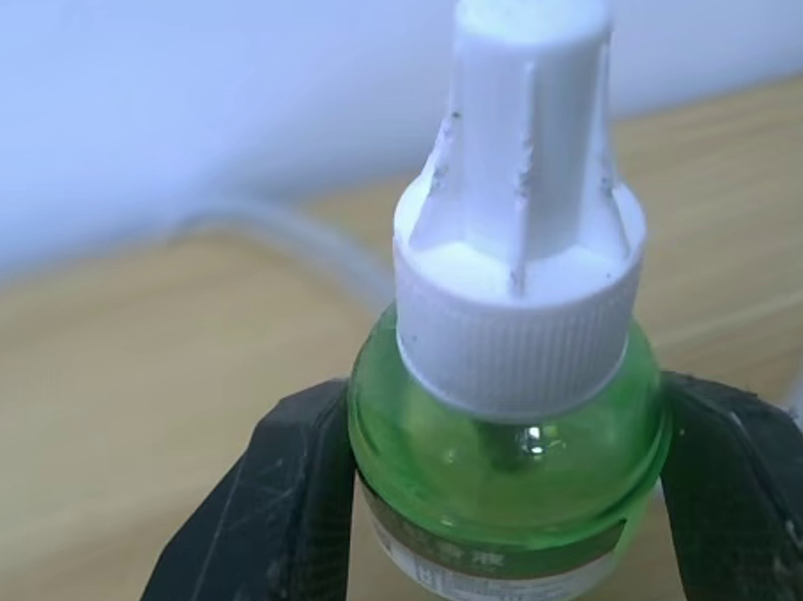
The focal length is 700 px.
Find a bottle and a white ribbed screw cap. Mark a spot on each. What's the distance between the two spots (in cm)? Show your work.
Bottle: at (510, 421), depth ≈ 7.2 cm
White ribbed screw cap: at (517, 227), depth ≈ 6.1 cm
Gap in the image plane ≈ 1.8 cm
Depth gap = 7.2 - 6.1 = 1.1 cm
Distance = √(gap in the image plane² + depth gap²) = √(1.8² + 1.1²) = 2.1 cm
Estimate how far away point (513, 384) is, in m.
0.068
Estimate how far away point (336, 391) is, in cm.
8.5
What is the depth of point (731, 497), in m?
0.071
